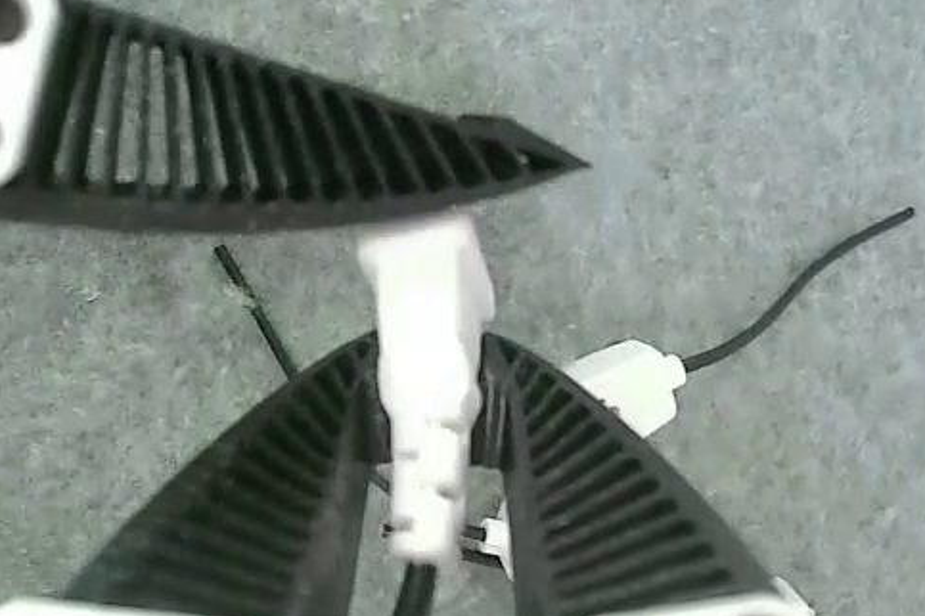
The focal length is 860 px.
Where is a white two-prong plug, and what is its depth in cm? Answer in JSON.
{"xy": [424, 282], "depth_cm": 10.8}
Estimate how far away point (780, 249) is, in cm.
34.4
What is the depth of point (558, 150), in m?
0.116
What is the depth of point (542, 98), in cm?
30.4
